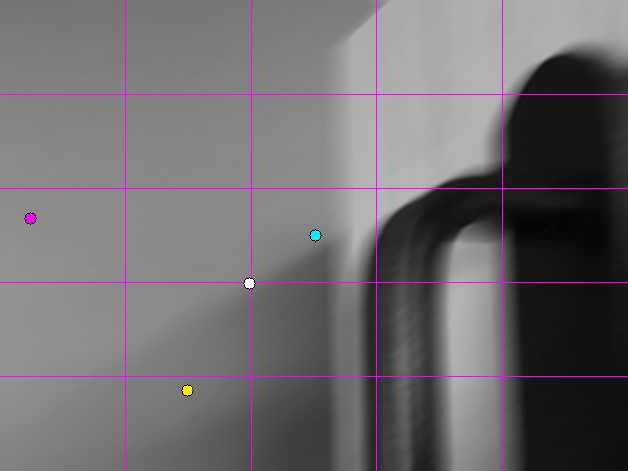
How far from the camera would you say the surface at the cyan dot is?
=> 40.1 cm from the camera.
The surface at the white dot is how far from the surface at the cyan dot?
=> Roughly 3.6 cm.
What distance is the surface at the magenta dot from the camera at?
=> 35.5 cm, roughly.
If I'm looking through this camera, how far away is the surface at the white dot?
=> The camera is 38.6 cm from the surface at the white dot.
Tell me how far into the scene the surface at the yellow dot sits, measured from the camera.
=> 36.6 cm.
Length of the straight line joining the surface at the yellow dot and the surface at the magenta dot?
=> Somewhere around 9.1 cm.
